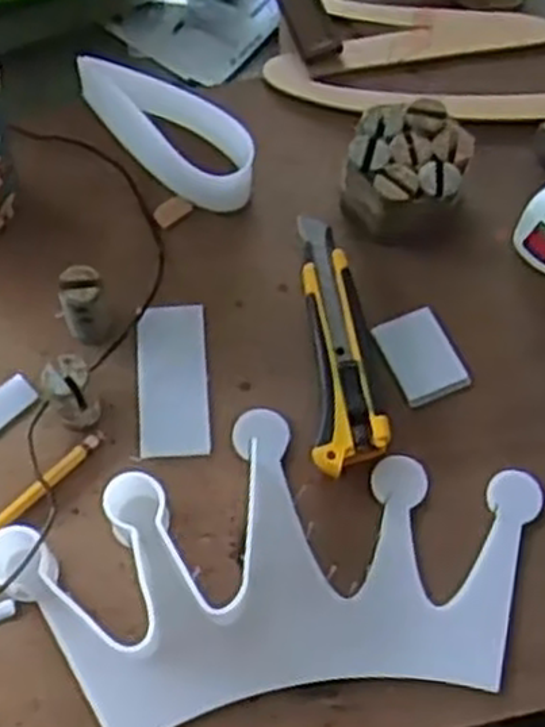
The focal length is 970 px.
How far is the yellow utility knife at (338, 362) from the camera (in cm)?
56.0
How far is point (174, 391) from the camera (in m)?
0.555
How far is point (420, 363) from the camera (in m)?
0.563
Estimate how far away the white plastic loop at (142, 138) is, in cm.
60.9
